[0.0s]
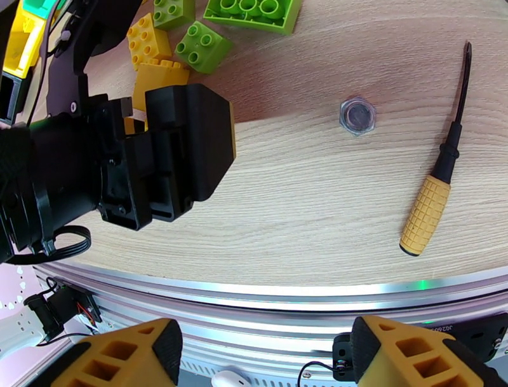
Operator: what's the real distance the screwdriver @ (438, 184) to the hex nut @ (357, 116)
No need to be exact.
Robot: Somewhere around 68 millimetres.
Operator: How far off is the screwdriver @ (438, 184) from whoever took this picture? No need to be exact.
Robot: 140 millimetres from the camera.
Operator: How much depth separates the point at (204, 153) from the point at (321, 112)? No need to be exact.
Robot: Roughly 47 millimetres farther from the camera.
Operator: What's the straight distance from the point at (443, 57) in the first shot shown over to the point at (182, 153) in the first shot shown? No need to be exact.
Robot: 179 millimetres or so.
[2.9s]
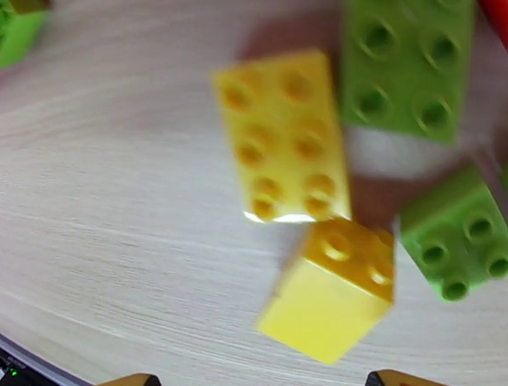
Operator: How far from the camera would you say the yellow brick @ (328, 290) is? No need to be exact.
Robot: Around 101 millimetres.
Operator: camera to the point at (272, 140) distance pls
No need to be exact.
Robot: Approximately 99 millimetres.
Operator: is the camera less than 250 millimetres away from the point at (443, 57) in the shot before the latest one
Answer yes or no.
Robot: Yes
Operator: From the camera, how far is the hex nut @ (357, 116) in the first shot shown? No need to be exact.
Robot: About 153 millimetres.
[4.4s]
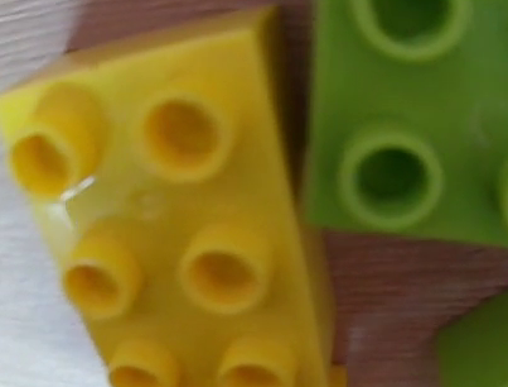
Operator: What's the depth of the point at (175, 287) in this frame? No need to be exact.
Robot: The point at (175, 287) sits about 61 millimetres away.
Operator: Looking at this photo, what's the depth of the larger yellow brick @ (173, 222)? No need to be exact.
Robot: Maybe 57 millimetres.
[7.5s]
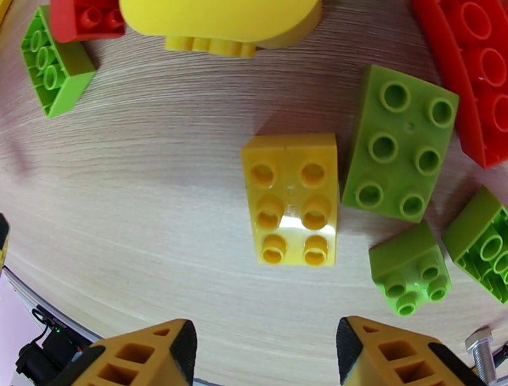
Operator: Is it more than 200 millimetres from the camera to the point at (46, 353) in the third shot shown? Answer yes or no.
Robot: No
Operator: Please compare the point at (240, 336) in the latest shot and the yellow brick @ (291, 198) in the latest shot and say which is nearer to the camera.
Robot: The yellow brick @ (291, 198) in the latest shot, it seems.
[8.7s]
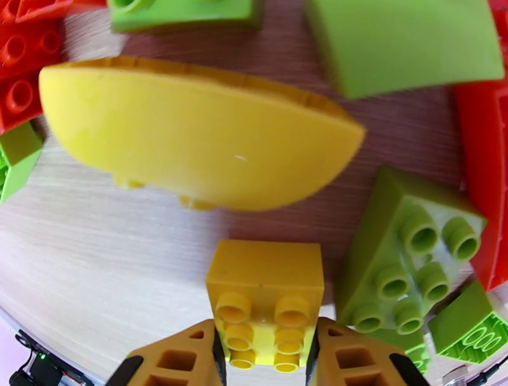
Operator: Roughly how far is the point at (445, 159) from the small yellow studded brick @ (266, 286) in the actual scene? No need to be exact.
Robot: 64 millimetres
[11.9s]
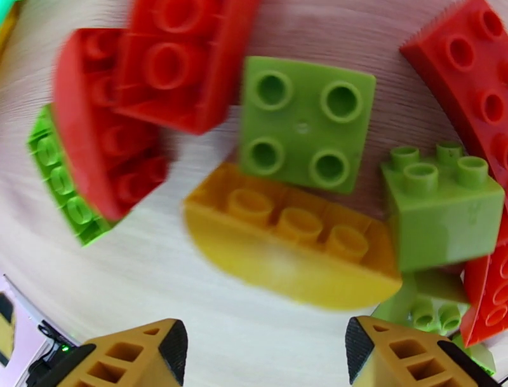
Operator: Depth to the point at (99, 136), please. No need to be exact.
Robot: The depth is 66 millimetres.
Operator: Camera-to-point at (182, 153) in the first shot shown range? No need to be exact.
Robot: 120 millimetres.
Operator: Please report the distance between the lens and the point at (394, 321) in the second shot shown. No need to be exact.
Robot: 137 millimetres from the camera.
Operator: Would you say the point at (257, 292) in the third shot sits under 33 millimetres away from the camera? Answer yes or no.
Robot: No
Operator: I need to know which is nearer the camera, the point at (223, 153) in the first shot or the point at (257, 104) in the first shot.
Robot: The point at (223, 153) in the first shot is the nearer one.
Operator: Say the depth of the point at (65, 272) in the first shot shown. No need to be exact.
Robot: Its depth is about 406 millimetres.
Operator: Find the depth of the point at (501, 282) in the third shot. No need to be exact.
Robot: Roughly 75 millimetres.
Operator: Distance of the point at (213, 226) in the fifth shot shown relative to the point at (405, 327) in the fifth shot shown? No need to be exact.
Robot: Approximately 72 millimetres.
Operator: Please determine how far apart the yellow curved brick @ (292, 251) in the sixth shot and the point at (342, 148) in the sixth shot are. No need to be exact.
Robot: I get 27 millimetres.
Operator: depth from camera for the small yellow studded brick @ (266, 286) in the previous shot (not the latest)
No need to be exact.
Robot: It's 67 millimetres away.
